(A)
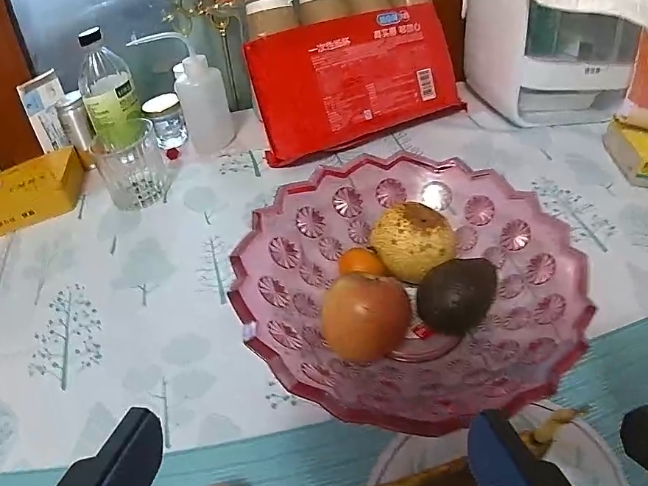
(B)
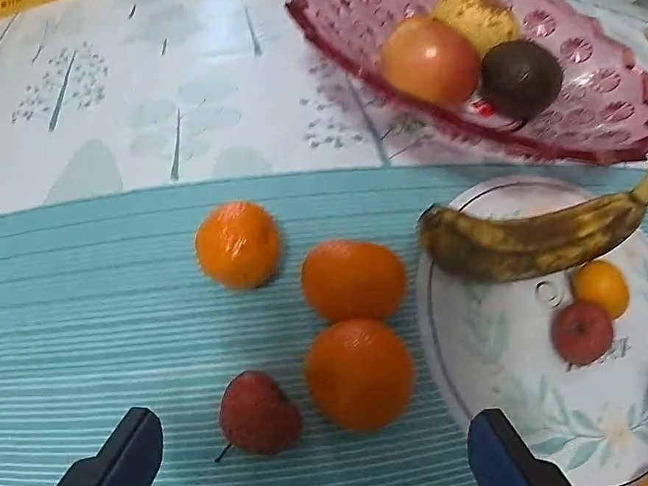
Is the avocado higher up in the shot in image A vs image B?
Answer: no
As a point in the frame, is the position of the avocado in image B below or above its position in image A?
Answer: above
